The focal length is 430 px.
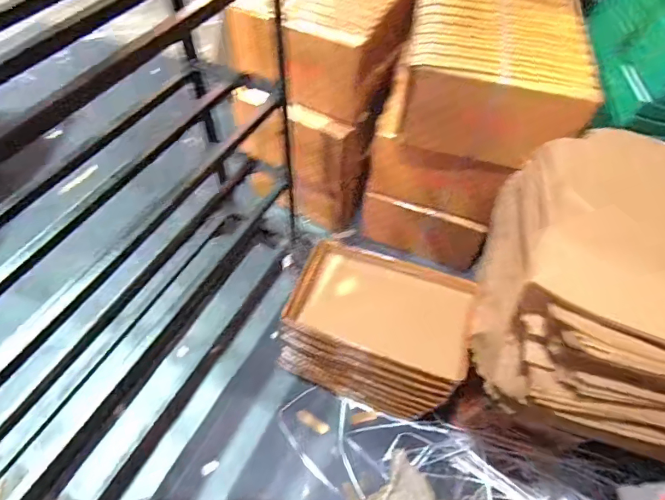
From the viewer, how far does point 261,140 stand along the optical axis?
4.032 feet

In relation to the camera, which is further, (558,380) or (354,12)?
(354,12)

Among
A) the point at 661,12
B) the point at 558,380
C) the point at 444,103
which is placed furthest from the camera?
the point at 661,12

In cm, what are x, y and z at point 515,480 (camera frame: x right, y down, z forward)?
(39.7, 49.8, 95.8)

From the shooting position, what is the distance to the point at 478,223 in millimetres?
1134

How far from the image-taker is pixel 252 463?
1023 mm

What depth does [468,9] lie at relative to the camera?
96.7 cm

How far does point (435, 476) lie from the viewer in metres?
0.985

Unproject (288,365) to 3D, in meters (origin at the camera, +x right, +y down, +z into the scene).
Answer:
(-0.107, 0.273, 1.033)

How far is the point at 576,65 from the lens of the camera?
84.2cm

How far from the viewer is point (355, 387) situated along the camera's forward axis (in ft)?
3.234

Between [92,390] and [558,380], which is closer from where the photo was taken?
[558,380]

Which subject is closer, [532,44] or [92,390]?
[532,44]

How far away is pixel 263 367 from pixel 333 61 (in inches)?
30.19

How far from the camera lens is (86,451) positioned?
977 mm

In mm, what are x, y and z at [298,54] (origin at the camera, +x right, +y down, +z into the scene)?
(-75, -431, 931)

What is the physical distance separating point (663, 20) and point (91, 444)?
1.606m

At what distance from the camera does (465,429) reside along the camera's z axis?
101.5cm

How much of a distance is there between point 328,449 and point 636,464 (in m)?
0.621

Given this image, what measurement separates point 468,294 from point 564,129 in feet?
1.199

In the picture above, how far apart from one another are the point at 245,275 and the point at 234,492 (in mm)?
546

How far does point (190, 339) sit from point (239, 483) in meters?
0.387

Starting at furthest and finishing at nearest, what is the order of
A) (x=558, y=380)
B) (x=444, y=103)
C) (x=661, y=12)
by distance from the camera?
(x=661, y=12) > (x=444, y=103) > (x=558, y=380)
